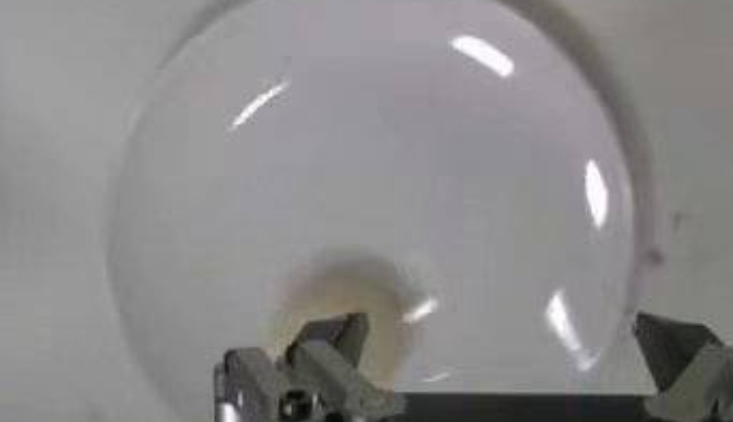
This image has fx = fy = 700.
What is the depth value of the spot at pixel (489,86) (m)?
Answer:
0.414
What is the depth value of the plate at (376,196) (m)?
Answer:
0.431
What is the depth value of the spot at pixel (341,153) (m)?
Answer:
0.426
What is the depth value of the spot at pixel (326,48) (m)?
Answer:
0.412
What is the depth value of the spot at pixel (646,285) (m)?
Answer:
0.446
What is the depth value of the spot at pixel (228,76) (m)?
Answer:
0.413
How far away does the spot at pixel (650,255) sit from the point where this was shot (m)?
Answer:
0.442
